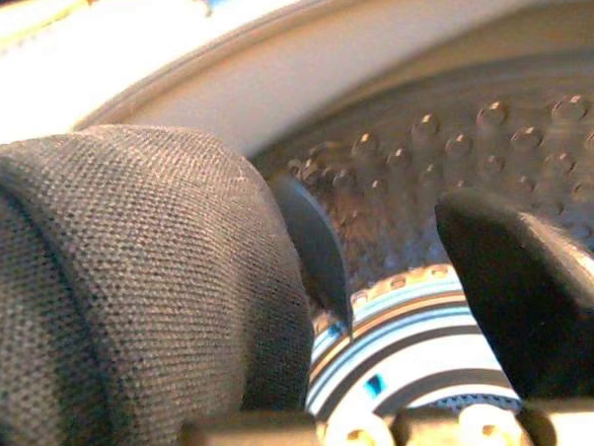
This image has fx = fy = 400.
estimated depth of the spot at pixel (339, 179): 12.7 in
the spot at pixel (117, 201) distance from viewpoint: 2.4 in
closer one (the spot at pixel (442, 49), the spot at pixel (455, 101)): the spot at pixel (442, 49)
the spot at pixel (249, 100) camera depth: 8.1 in
